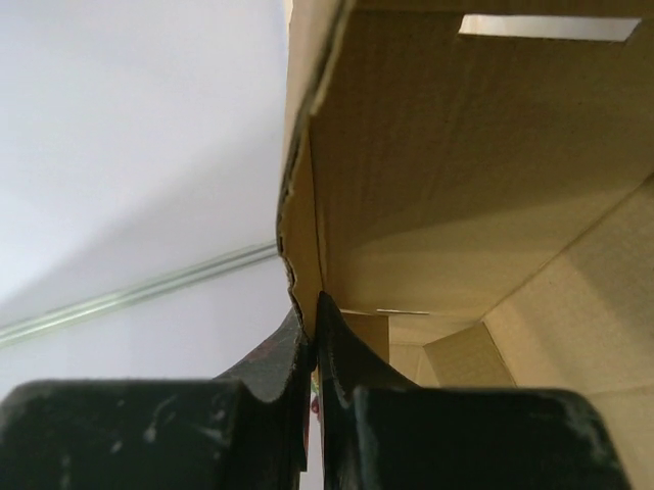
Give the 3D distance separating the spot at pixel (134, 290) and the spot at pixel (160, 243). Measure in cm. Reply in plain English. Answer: The direct distance between the spot at pixel (134, 290) and the spot at pixel (160, 243) works out to 16.1 cm.
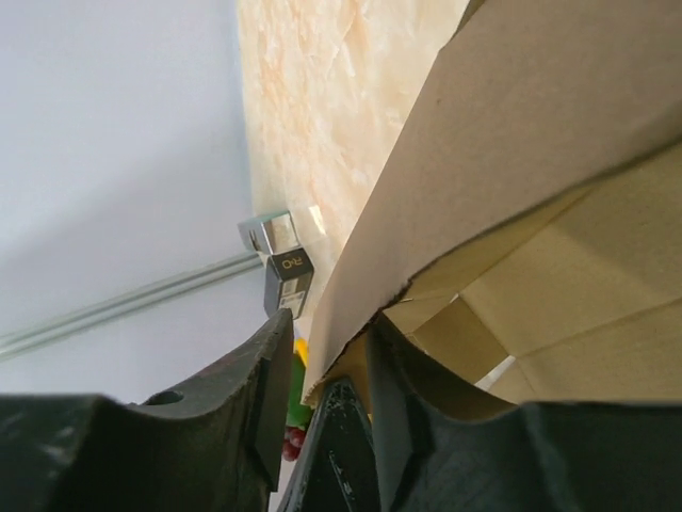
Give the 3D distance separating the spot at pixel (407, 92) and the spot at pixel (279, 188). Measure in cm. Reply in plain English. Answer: The direct distance between the spot at pixel (407, 92) and the spot at pixel (279, 188) works out to 33.0 cm.
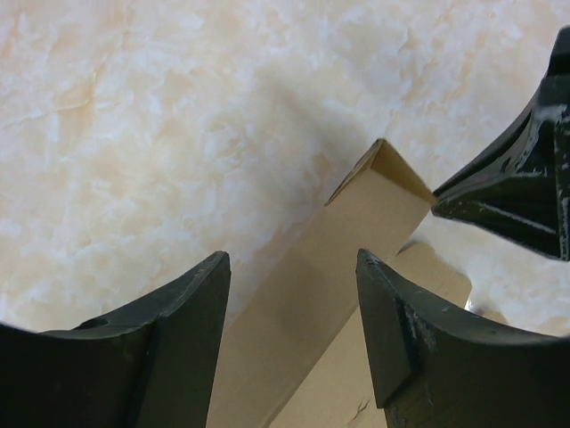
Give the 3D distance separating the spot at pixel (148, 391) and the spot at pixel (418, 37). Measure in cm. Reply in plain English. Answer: The direct distance between the spot at pixel (148, 391) and the spot at pixel (418, 37) works out to 34.5 cm.
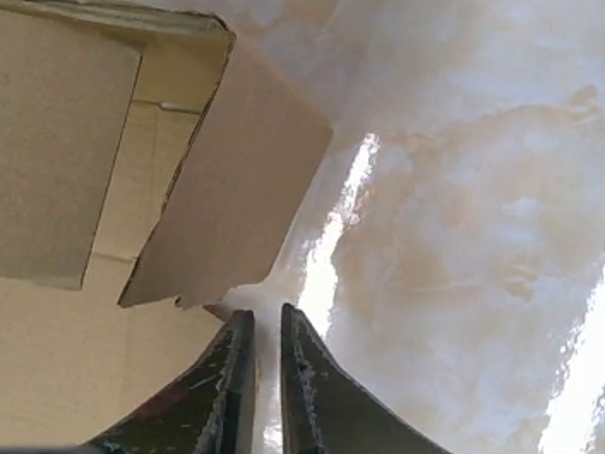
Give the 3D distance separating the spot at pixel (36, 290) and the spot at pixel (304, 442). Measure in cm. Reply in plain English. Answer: The direct distance between the spot at pixel (36, 290) and the spot at pixel (304, 442) works out to 17.0 cm.
